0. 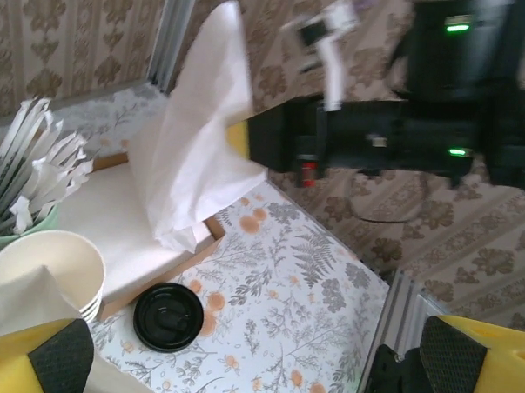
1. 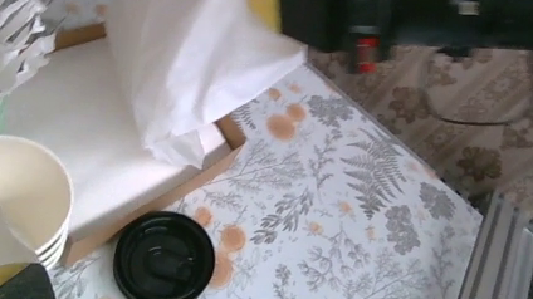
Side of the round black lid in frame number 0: left.
